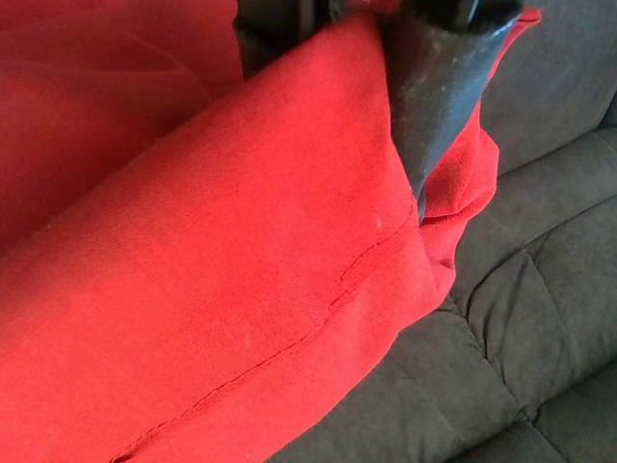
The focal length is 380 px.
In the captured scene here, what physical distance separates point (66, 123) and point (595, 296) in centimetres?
68.3

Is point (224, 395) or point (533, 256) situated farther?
point (533, 256)

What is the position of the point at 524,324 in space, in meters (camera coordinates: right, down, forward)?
(0.315, 0.130, 0.554)

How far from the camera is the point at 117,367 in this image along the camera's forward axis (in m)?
0.062

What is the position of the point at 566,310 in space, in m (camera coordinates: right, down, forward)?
(0.378, 0.109, 0.555)

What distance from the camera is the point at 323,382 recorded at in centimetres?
8.1

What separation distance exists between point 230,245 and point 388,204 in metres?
0.027

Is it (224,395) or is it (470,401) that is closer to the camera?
(224,395)

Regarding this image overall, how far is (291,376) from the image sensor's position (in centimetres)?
7.4

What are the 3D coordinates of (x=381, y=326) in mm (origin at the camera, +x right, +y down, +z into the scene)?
(15, 20, 82)

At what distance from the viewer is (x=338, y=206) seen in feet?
0.200

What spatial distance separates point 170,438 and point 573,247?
26.83 inches

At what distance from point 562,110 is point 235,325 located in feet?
2.373

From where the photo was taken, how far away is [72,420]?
6.1 centimetres

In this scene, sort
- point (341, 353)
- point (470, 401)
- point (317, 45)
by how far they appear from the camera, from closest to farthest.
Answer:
point (317, 45) < point (341, 353) < point (470, 401)

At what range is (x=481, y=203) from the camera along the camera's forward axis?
106 millimetres

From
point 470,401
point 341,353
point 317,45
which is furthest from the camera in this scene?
point 470,401

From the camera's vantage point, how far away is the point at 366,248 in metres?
0.067

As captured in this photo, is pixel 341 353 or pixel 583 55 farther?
pixel 583 55

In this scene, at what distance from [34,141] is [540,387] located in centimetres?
63.0

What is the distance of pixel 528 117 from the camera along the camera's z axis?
58.3 cm

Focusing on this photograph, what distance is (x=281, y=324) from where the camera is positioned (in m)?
0.068

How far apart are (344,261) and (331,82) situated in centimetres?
3.0
